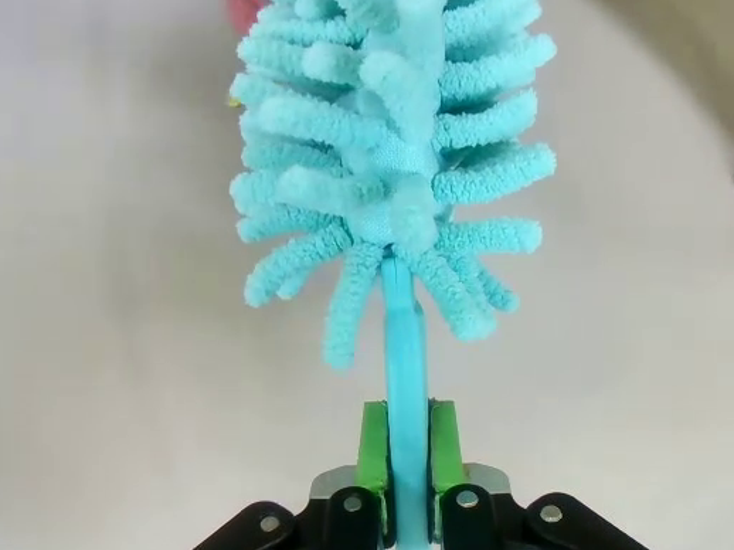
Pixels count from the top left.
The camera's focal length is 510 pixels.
Judge whether the spot at pixel (473, 77) lies more than 20 centimeters away from the camera.
no
Tell me the distance from the viewpoint to the fluffy chenille duster at (393, 141). Round it. Answer in a sentence.
The fluffy chenille duster at (393, 141) sits about 11 centimeters away.
From the camera's point of view, is the spot at pixel (617, 227) or the spot at pixel (712, 391) farther away? Answer in a sentence.
It would be the spot at pixel (712, 391).
which one is more distant the spot at pixel (50, 47) or the spot at pixel (478, 153)
Tell me briefly.
Looks like the spot at pixel (50, 47).
From this vantage point, how far off is the spot at pixel (697, 46)? Round it. Tell me briefly.
23 centimeters or so.
Estimate the camera's range to the spot at pixel (651, 199). Round it. Tell me briefly.
Looks like 26 centimeters.
Compute the norm of the vector from the spot at pixel (697, 46) to the fluffy chenille duster at (393, 141). Round it. Tell me briefly.
~24 centimeters
I'm wondering how far the spot at pixel (473, 77) is from the spot at pixel (712, 391). Round it. Tell me briefly.
Around 37 centimeters, point to point.
